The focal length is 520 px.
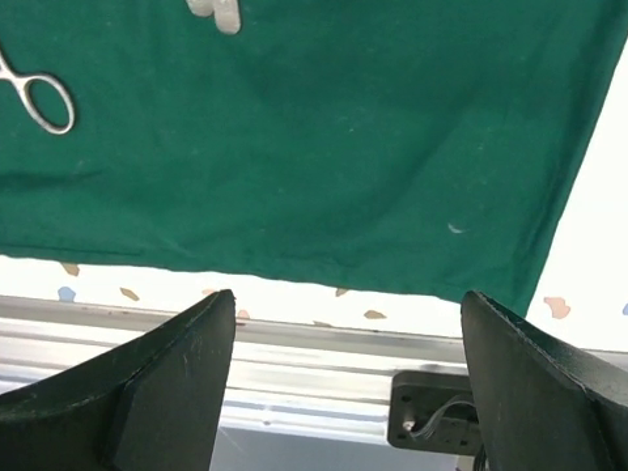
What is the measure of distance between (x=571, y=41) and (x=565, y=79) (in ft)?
0.05

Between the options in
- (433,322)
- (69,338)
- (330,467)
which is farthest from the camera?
(330,467)

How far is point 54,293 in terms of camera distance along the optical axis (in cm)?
33.3

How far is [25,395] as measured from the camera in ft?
0.26

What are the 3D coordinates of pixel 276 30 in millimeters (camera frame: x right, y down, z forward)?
(-15, -83, 210)

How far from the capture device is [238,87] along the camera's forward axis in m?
0.23

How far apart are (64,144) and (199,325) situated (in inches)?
7.16

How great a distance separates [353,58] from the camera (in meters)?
0.21

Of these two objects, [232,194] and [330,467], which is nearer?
[232,194]

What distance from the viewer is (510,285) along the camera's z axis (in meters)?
0.25

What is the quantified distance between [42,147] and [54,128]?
14 millimetres

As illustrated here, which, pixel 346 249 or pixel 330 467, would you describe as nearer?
pixel 346 249

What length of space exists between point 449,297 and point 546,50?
0.13 m

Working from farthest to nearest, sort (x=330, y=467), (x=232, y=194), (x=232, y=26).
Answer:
(x=330, y=467) → (x=232, y=194) → (x=232, y=26)

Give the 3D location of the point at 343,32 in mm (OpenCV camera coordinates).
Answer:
(12, -81, 205)

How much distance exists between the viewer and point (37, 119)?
253mm

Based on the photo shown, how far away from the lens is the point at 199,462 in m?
0.12

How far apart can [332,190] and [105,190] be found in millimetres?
116

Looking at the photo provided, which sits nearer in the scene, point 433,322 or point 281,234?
point 281,234

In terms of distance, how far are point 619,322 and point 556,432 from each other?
9.13 inches

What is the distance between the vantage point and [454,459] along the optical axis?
1.196ft

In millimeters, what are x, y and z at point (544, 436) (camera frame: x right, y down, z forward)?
(39, 34, 82)

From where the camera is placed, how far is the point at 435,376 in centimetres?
31.6
